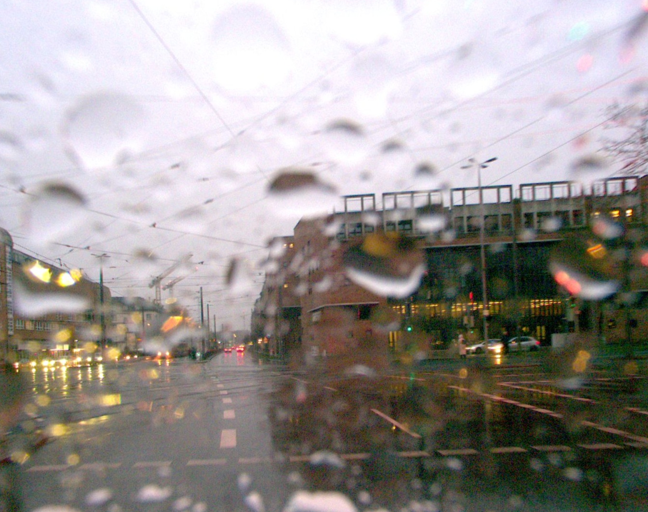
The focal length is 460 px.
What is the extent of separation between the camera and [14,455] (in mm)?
6065

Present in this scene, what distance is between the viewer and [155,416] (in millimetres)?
10018

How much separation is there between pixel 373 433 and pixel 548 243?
59202 millimetres

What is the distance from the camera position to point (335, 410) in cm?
5668

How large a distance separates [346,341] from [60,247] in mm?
39464

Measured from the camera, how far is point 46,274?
23.7 metres

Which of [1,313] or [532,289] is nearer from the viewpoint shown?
[532,289]

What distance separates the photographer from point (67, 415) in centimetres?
1108

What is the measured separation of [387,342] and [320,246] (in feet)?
49.8

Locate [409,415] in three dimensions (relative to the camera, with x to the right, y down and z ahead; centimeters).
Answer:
(178, 324, 929)

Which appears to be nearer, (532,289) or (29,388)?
(29,388)

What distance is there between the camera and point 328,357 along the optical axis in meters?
58.0

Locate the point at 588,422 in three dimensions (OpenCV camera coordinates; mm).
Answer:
(4776, 2964, 8238)

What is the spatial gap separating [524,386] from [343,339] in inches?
1761

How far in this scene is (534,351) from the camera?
1415 inches

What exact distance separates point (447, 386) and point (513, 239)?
1920 inches

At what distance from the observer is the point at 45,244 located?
23.8 meters

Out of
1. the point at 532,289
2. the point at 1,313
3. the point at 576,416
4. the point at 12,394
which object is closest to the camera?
the point at 12,394

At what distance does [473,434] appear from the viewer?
23.8 feet

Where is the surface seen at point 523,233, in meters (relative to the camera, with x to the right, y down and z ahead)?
(24.30, -2.41, 59.23)

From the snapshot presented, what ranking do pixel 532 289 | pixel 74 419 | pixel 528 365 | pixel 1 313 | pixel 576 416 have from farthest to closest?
pixel 1 313, pixel 532 289, pixel 528 365, pixel 74 419, pixel 576 416

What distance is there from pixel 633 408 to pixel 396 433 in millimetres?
5850

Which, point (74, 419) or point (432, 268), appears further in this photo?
point (432, 268)
